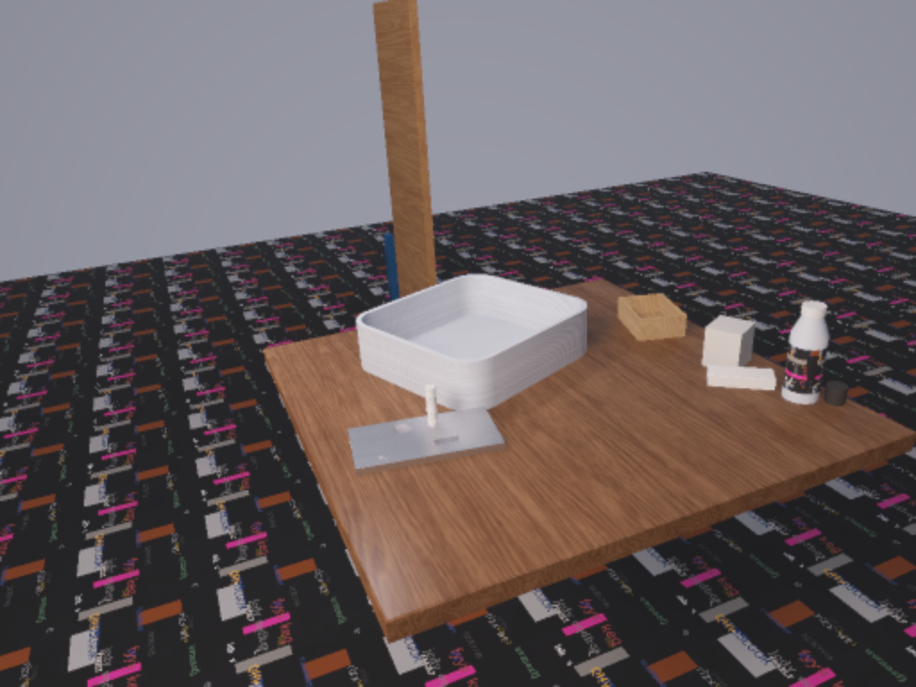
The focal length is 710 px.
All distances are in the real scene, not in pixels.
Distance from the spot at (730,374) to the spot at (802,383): 98 millimetres
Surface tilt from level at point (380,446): 0 deg
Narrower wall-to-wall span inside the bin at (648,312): 74 millimetres
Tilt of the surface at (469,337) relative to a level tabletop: 0 deg
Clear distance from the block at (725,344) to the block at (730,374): 13 millimetres
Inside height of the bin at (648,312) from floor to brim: 35 millimetres
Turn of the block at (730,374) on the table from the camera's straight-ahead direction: 73 deg
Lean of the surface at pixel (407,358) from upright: 0 deg
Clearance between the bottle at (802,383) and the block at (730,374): 10 millimetres
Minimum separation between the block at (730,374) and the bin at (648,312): 146 millimetres
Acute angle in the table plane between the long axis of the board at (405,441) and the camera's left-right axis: 13 deg
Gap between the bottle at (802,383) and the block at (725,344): 74 millimetres
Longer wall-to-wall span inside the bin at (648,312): 103 millimetres
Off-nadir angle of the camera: 66 deg
